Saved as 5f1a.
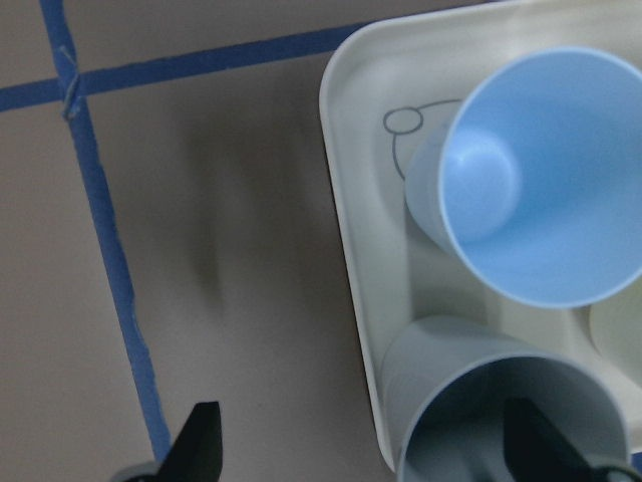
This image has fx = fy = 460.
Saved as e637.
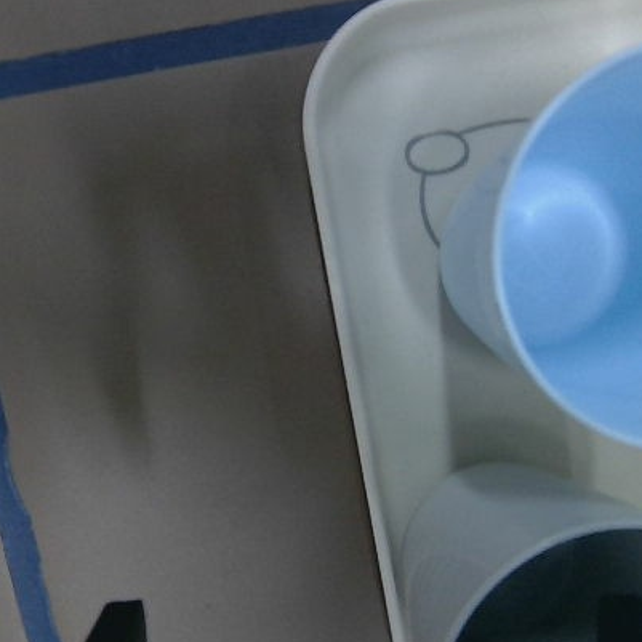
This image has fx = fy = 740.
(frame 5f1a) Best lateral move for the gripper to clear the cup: left.
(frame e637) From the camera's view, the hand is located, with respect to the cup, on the left.
